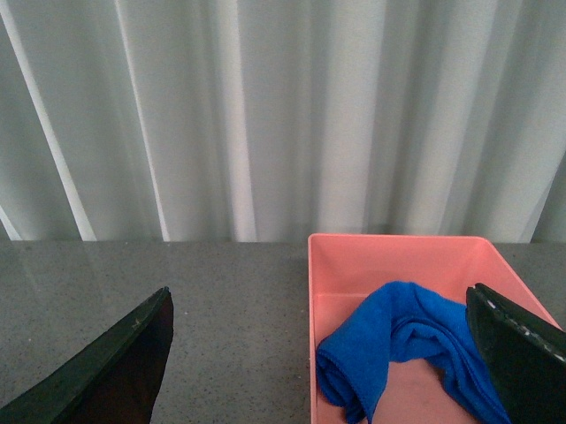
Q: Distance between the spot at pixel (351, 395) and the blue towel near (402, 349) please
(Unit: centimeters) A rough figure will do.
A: The real-world distance between the spot at pixel (351, 395) and the blue towel near (402, 349) is approximately 10 centimeters.
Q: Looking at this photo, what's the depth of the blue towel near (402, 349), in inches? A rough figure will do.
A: The distance from the camera to the blue towel near (402, 349) is 17 inches.
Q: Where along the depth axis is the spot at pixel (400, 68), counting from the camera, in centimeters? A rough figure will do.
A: From where the picture was taken, the spot at pixel (400, 68) is about 56 centimeters away.
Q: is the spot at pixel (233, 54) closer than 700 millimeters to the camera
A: Yep.
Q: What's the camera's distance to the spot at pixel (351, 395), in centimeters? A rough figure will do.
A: The spot at pixel (351, 395) has a depth from the camera of 37 centimeters.
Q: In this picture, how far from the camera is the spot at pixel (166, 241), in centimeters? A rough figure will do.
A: Looking through the camera, the spot at pixel (166, 241) is about 70 centimeters away.
